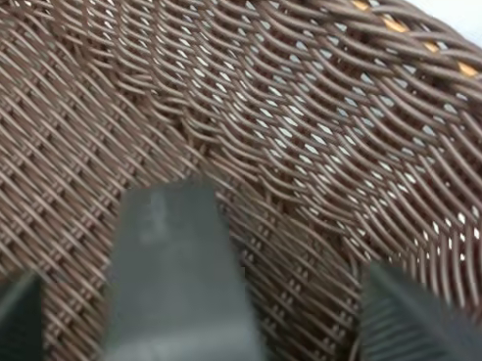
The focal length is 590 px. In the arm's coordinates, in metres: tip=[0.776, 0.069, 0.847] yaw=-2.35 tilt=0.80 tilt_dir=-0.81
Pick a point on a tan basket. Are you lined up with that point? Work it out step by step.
Tan basket: at (68, 56)
Spot straight below the gripper: (183, 344)
Error right in the picture ≈ -0.052 m
Error up in the picture ≈ 0.125 m
Picture right, in the arm's axes = (cos(yaw), sin(yaw)) = (cos(-2.35), sin(-2.35)) = (-0.703, -0.711)
Picture up, in the arm's axes = (-sin(yaw), cos(yaw)) = (0.711, -0.703)
Move = error right · picture right + error up · picture up = -0.052 · (-0.703, -0.711) + 0.125 · (0.711, -0.703) = (0.125, -0.051) m
New position = tip + move = (0.776, 0.069) + (0.125, -0.051) = (0.901, 0.018) m
Distance to move = √(0.125² + (-0.051)²) = 0.135 m
Lined up (within 0.02 m)? 0.135 ≥ 0.02, so no
